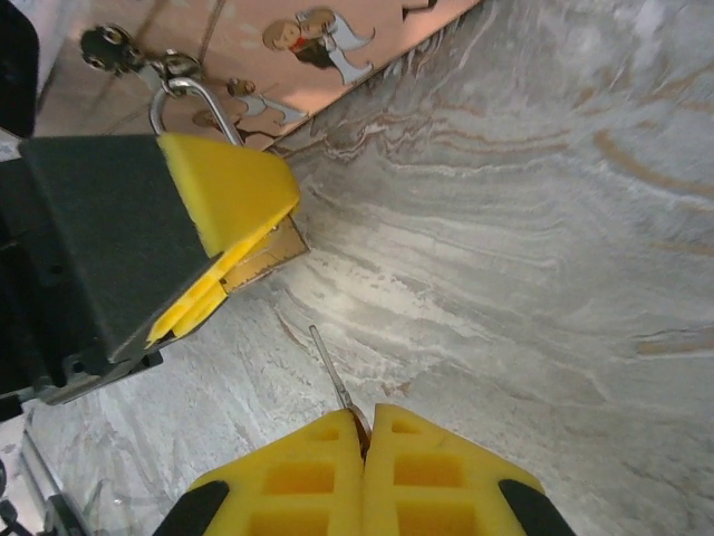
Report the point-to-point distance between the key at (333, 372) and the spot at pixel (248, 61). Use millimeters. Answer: 108 mm
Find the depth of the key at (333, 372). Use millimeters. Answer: 157 mm
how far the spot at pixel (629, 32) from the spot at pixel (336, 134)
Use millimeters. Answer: 102 mm
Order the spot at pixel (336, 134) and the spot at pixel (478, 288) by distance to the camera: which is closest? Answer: The spot at pixel (478, 288)
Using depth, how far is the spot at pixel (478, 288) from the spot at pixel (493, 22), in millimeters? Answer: 78 mm
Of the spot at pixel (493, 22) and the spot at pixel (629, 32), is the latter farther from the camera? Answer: No
